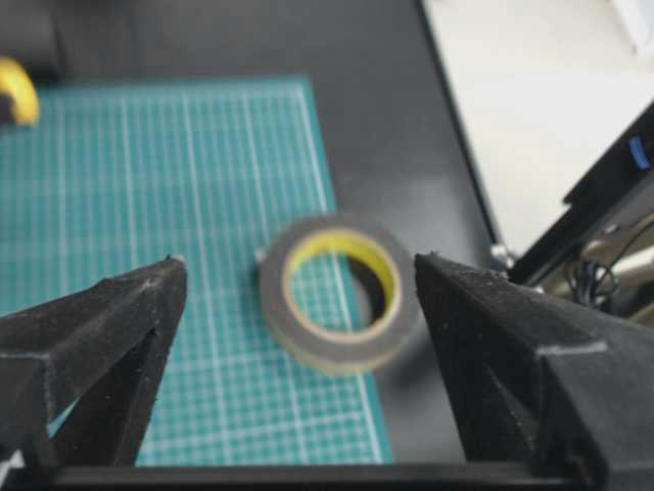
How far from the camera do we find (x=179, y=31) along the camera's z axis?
58.5 cm

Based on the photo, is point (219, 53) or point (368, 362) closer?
point (368, 362)

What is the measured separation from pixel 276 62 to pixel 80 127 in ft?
0.590

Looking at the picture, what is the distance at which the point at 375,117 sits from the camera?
575 millimetres

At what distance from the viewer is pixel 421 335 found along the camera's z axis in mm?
487

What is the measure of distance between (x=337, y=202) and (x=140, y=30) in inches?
9.41

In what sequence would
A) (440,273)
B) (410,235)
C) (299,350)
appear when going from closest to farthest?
(440,273), (299,350), (410,235)

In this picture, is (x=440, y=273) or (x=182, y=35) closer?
(x=440, y=273)

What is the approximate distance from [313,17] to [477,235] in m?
0.259

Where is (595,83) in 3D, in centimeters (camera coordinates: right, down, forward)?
(27.5, -15.5, 63.4)

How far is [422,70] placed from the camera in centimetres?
60.8

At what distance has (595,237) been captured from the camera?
0.409 meters

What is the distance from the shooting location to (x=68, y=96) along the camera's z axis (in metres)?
0.539

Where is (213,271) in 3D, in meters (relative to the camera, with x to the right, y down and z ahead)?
(-0.076, 0.023, 0.489)

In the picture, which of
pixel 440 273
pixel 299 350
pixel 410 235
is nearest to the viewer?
pixel 440 273

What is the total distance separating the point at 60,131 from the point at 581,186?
0.393 metres

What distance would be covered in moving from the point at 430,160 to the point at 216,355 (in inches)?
9.84

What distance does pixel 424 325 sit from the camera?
0.490 meters

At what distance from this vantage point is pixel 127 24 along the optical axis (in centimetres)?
58.0

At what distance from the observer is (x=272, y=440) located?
43.9 cm

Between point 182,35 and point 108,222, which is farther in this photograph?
point 182,35

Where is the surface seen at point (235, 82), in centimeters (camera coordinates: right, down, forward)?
(-6.9, -13.9, 56.9)

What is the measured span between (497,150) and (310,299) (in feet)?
0.743
